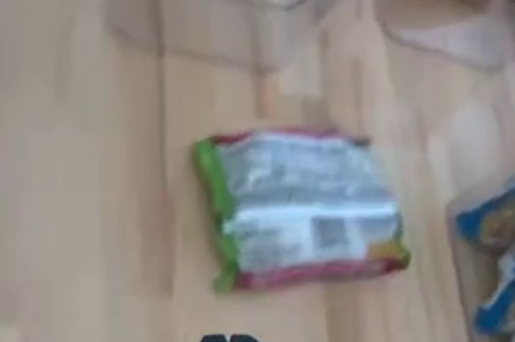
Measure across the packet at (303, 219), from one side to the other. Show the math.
True span ≈ 10.2 cm
Edge pixels: (293, 131), (310, 277)
Apparent span = √((310 - 293)² + (277 - 131)²) = 147 px
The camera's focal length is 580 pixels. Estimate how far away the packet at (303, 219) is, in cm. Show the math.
Depth = focal length × true span / apparent span = 580 × 10.2 / 147 = 40.2 cm
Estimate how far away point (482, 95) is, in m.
0.527
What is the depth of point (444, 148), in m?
0.488
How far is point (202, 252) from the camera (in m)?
0.381
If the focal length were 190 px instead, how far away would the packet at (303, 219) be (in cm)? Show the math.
Depth = focal length × true span / apparent span = 190 × 10.2 / 147 = 13.2 cm
